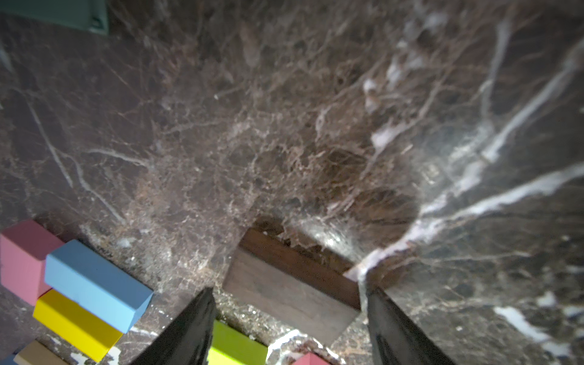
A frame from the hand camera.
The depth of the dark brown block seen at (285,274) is nine centimetres.
